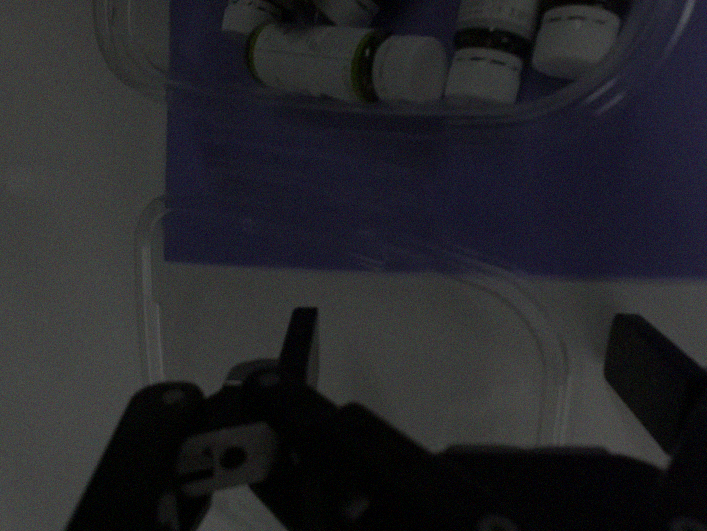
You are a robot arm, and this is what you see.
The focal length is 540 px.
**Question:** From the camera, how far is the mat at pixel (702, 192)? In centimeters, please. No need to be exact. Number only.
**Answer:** 15

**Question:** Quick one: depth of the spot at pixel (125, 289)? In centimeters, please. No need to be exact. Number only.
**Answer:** 28

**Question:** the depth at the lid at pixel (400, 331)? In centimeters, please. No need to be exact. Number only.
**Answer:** 20

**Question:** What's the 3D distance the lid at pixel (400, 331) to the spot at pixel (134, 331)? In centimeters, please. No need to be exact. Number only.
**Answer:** 15

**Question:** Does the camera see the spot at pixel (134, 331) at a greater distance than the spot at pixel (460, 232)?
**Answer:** yes

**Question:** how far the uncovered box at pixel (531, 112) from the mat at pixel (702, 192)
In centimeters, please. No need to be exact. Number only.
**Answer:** 6

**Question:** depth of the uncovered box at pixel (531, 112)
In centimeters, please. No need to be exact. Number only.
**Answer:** 17

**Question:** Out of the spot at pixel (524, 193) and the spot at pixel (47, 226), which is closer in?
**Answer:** spot at pixel (524, 193)

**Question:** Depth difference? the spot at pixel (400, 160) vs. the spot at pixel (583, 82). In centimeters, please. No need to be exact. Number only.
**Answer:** 4

